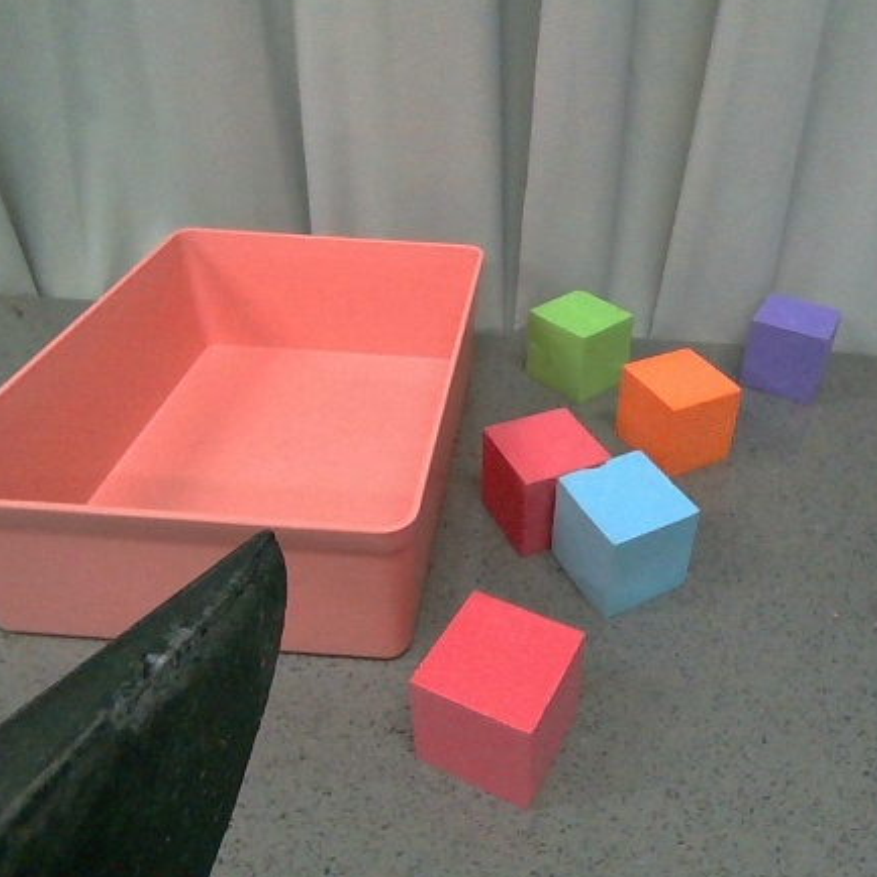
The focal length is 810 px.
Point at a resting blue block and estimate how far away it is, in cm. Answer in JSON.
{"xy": [621, 524], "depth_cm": 42.8}
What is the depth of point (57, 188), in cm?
69.9
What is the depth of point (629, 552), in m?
0.427
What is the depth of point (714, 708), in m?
0.405
